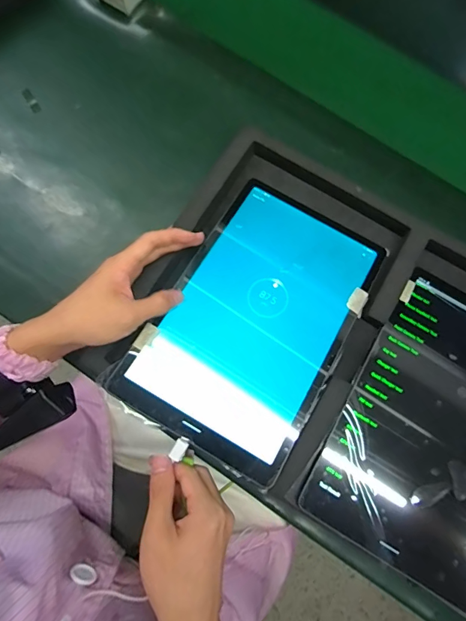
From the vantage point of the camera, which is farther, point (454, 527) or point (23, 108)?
point (23, 108)

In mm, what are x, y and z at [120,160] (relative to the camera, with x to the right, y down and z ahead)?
(-125, -172, 442)

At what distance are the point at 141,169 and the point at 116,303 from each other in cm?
18.8

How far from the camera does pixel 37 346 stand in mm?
331

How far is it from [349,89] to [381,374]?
0.356 m

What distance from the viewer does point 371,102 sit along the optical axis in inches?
18.23

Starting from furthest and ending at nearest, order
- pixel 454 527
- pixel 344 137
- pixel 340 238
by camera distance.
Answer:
pixel 344 137
pixel 340 238
pixel 454 527

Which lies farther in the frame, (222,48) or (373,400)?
(222,48)

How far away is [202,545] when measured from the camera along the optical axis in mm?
300

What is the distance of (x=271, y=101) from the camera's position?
439 millimetres

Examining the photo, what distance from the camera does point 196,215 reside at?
0.384 meters

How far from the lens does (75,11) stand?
1.502ft

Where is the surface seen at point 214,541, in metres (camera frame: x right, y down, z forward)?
(-0.012, 0.169, 0.305)

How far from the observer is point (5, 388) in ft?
1.121

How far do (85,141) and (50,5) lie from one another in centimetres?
17.6

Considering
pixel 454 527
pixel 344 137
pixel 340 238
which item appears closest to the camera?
pixel 454 527

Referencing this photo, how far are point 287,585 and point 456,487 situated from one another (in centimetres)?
89.8

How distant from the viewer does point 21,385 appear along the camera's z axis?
350mm

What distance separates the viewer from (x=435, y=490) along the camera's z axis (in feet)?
1.098

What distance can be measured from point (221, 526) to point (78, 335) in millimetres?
188

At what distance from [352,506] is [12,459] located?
39.8 centimetres

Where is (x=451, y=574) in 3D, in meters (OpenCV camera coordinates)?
(0.179, 0.213, 0.318)

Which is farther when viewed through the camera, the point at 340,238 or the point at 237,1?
the point at 237,1
